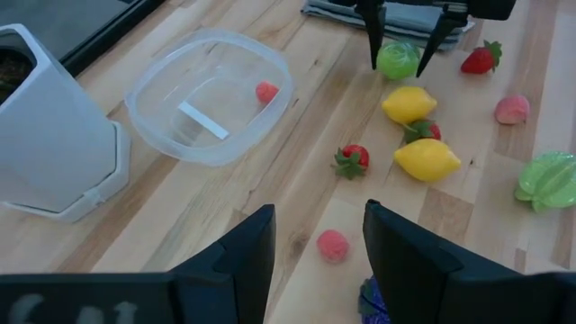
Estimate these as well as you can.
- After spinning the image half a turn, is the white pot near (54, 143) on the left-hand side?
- no
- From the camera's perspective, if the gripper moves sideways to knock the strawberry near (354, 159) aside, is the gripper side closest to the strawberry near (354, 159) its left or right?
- right
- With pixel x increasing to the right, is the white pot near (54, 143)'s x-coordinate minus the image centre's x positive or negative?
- negative
